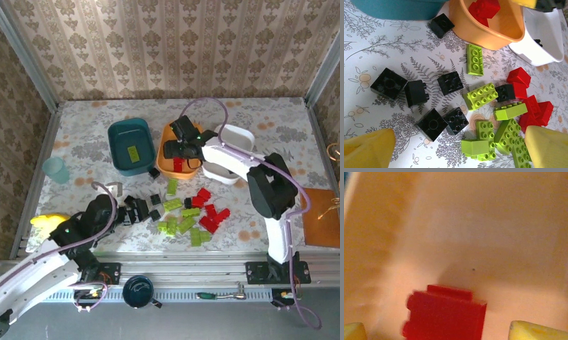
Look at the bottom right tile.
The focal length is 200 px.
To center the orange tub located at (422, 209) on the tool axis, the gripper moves 1.1 centimeters to the left and 3.4 centimeters up.
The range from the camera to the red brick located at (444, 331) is 10.5 centimeters.
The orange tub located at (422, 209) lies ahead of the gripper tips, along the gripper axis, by 10.2 centimeters.
